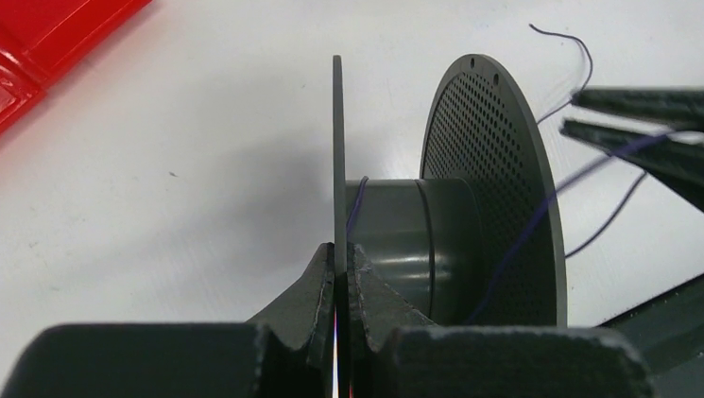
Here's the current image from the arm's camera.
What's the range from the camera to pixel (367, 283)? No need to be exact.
around 0.10 m

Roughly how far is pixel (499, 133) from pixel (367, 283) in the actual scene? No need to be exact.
around 0.10 m

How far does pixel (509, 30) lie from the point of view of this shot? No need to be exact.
around 0.39 m

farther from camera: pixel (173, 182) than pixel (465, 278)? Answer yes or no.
yes

